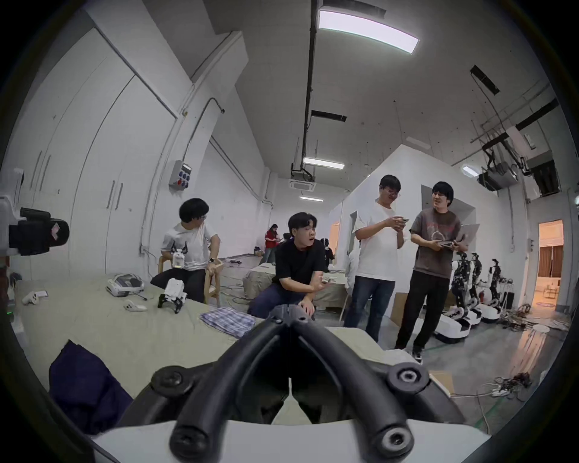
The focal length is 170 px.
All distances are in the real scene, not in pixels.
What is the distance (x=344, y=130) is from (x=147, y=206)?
6561mm

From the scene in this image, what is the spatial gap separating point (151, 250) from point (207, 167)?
303.5 cm

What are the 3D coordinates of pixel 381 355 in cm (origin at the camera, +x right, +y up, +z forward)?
(46.7, -62.2, 63.7)

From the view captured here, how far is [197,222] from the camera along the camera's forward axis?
1364 mm

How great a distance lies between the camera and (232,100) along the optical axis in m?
4.15

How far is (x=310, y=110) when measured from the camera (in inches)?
191.11

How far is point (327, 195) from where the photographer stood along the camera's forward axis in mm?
8924

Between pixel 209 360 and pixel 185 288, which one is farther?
pixel 185 288

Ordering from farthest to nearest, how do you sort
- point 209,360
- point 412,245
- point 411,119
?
point 411,119
point 412,245
point 209,360

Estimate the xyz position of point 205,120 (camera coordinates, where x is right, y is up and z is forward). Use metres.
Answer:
(-1.464, 1.946, 2.351)

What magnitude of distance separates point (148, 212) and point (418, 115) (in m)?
6.97

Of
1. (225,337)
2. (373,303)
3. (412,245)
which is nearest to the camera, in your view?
(225,337)

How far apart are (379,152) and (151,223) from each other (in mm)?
8032

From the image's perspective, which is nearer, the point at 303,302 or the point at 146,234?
the point at 303,302

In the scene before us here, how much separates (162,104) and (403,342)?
12.598 feet

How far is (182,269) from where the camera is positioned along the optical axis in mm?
1361

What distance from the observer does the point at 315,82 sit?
3553 millimetres

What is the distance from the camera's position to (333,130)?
573.0cm

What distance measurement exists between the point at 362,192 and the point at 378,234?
3817 millimetres

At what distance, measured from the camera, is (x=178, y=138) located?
73.45 inches

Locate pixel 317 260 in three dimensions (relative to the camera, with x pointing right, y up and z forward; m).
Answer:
(0.237, -0.241, 1.402)

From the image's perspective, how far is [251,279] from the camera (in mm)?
2565

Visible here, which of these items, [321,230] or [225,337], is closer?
[225,337]
